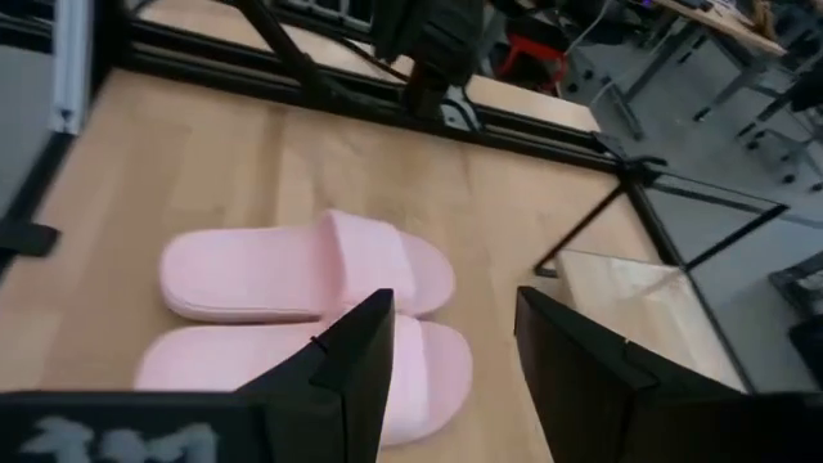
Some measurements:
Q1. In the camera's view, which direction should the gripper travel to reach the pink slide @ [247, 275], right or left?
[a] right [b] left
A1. b

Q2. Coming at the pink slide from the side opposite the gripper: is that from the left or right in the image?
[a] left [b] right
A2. a

